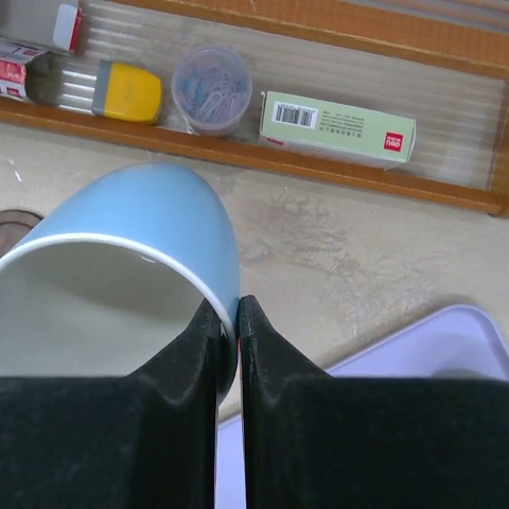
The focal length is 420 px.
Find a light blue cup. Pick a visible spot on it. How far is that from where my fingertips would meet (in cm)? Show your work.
Where the fingertips would meet: pixel (230, 304), depth ≈ 15.0 cm
Light blue cup: pixel (112, 275), depth ≈ 18.2 cm
Forward = object depth - fingertip depth = 18.2 - 15.0 = 3.2 cm
Right of the fingertips ≈ -5.2 cm
Down from the fingertips ≈ -0.9 cm
Straight-line distance = √(forward² + right² + down²) = √(3.2² + (-5.2)² + (-0.9)²) = 6.2 cm
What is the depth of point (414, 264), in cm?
36.7
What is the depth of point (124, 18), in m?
0.36
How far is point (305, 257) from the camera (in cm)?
36.4
